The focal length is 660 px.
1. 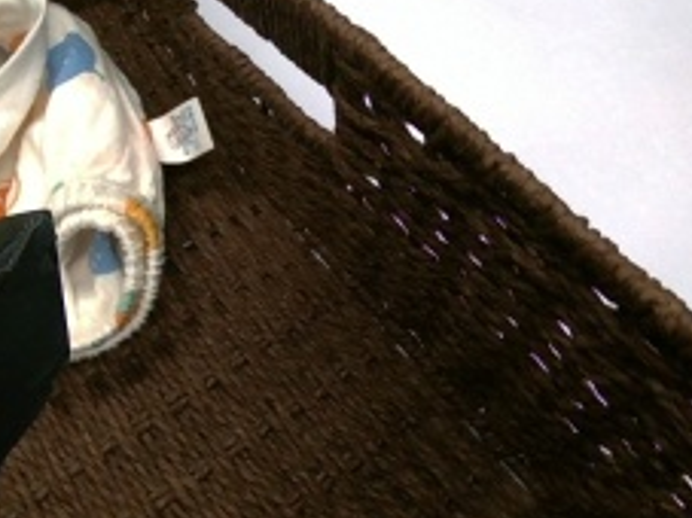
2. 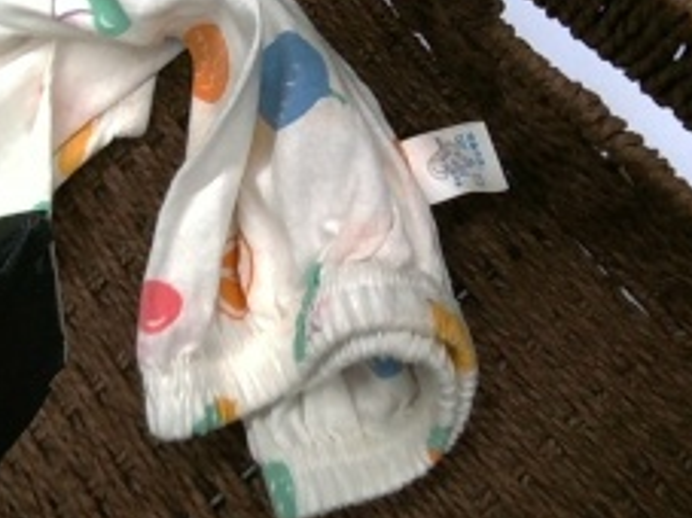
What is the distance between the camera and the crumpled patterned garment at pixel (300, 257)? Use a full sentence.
The depth of the crumpled patterned garment at pixel (300, 257) is 0.182 meters.
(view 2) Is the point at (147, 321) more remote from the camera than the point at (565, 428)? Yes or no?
no
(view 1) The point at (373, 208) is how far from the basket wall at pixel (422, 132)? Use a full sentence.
Measured point to point, the basket wall at pixel (422, 132) and the point at (373, 208) are 0.049 meters apart.
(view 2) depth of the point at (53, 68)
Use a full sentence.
The point at (53, 68) is at a depth of 0.196 meters.
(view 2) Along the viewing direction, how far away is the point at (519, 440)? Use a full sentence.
Looking through the camera, the point at (519, 440) is about 0.198 meters away.
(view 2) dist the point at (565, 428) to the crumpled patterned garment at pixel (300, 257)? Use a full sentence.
The straight-line distance between the point at (565, 428) and the crumpled patterned garment at pixel (300, 257) is 0.093 meters.
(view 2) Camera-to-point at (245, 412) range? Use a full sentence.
The distance between the lens and the point at (245, 412) is 0.184 meters.
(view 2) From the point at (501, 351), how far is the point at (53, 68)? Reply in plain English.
Straight-line distance, the point at (501, 351) to the point at (53, 68): 0.160 meters.
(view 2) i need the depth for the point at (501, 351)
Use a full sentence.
The camera's distance to the point at (501, 351) comes out to 0.202 meters.
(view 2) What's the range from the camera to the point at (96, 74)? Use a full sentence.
The depth at the point at (96, 74) is 0.203 meters.
